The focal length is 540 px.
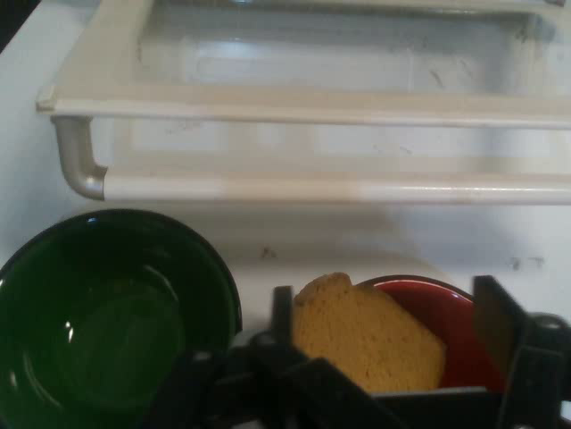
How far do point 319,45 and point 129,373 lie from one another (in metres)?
0.333

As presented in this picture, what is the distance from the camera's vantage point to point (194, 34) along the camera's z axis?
498 millimetres

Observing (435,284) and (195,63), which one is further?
(195,63)

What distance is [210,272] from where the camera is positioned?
0.349 metres

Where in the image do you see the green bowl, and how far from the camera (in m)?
(107, 312), 0.373 m

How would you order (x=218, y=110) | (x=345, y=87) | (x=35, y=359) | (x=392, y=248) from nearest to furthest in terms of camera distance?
1. (x=218, y=110)
2. (x=35, y=359)
3. (x=392, y=248)
4. (x=345, y=87)

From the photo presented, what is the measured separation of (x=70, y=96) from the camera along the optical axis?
0.903 ft

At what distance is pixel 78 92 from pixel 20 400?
0.579 ft

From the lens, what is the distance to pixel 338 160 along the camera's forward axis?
1.509 ft

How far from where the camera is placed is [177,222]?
1.154 feet

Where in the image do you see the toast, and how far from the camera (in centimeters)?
(365, 335), 32.5 centimeters

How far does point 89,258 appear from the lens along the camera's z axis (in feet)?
1.173

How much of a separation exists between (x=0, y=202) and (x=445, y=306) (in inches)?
12.98

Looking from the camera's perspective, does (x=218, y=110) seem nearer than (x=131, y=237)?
Yes

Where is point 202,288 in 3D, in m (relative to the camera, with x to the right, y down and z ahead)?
(-0.056, 0.050, 0.359)

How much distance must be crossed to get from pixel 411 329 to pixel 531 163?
0.730ft

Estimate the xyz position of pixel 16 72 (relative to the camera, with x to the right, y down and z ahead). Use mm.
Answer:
(-226, -119, 458)

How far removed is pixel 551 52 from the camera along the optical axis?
1.671 ft

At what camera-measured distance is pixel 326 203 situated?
1.023 ft
